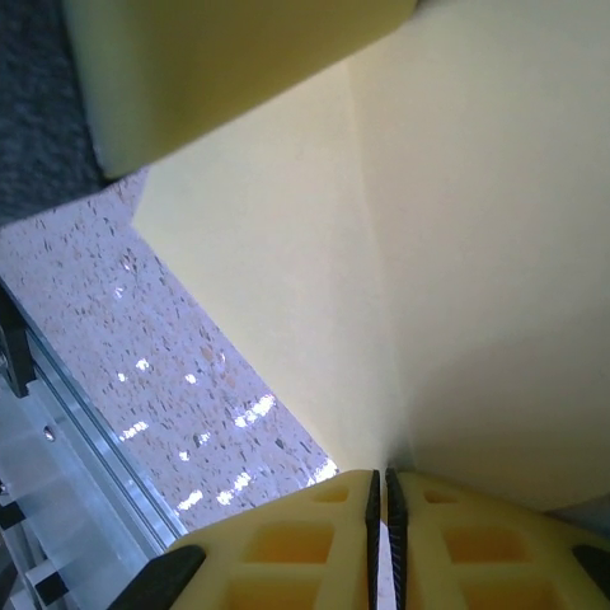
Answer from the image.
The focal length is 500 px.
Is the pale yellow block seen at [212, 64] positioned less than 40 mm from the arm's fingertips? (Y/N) N
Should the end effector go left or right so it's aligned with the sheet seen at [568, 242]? Right
